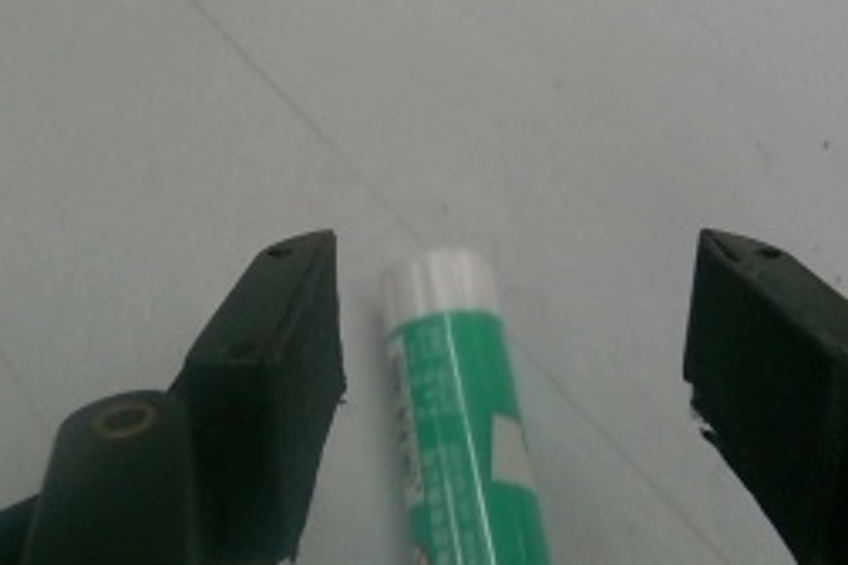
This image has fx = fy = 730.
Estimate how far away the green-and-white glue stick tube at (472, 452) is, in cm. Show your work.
Actual size ≈ 2.4 cm
Edge pixels: (402, 464), (525, 444)
Apparent size = √((525 - 402)² + (464 - 444)²) = 125 px
Depth = focal length · actual size / apparent size = 730 · 2.4 / 125 = 14.0 cm
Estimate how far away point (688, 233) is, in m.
0.18
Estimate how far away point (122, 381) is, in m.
0.17
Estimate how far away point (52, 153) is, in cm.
19.5
